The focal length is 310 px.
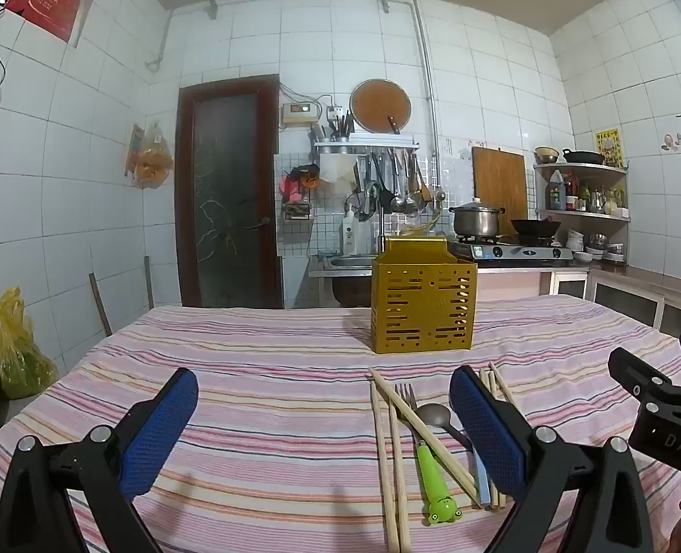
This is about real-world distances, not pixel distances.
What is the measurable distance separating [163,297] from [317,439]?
72.81 inches

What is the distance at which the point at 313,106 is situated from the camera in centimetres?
157.6

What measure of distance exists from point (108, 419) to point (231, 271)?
1604 mm

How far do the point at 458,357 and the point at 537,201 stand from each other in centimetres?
199.1

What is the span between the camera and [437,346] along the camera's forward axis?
1.421ft

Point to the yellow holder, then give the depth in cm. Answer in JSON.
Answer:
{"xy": [424, 306], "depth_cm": 42.4}

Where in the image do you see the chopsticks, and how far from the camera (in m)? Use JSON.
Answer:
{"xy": [399, 480], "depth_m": 0.187}

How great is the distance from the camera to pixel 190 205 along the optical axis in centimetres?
165.7

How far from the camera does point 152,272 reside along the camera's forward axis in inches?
66.42

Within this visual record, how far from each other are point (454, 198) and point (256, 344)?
1.64m

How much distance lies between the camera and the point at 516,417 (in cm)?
6.9

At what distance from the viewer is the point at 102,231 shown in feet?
3.94

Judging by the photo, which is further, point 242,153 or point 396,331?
point 242,153

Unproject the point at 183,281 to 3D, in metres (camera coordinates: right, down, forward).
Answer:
(-0.969, 0.026, 1.731)

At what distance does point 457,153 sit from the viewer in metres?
1.72

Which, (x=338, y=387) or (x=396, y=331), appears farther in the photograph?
(x=396, y=331)

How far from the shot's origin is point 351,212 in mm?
1665

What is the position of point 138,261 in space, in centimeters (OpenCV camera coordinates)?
(-121.8, -10.2, 156.5)

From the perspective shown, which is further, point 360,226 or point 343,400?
point 360,226
